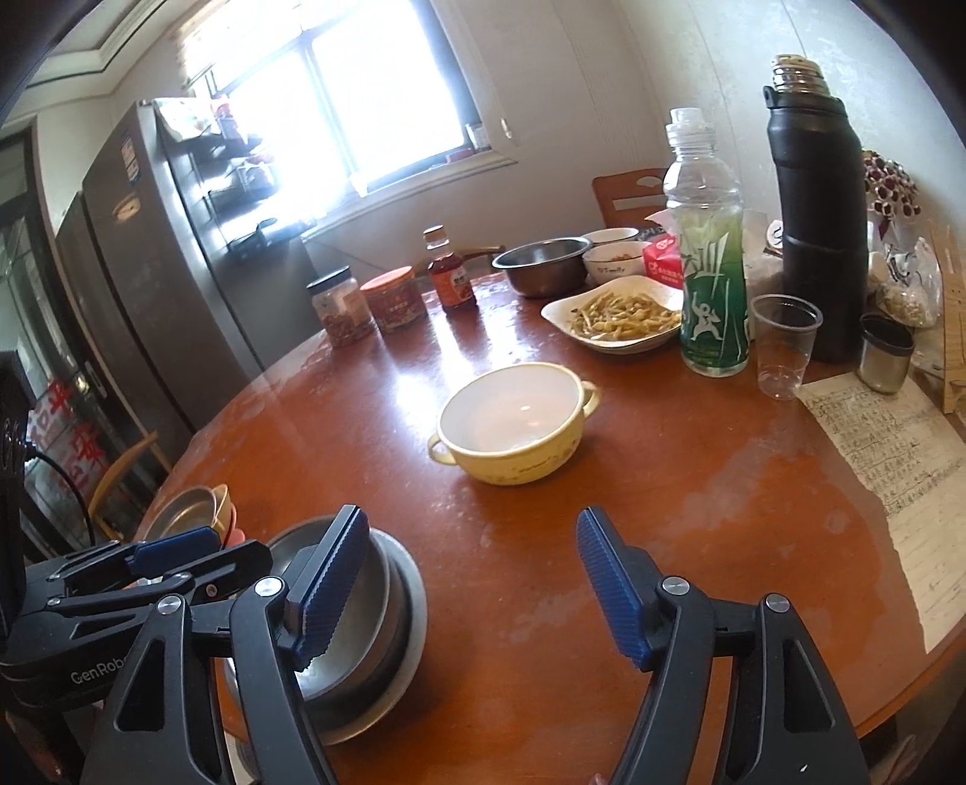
Quick check: width of the sauce bottle at column 447, row 273? Answer: 6.0 cm
What's the camera depth reading for the steel bowl at column 548, row 268? Answer: 51.3 cm
Let me check the distance from the steel bowl at column 548, row 268 to the sauce bottle at column 447, row 273. Answer: 16.4 cm
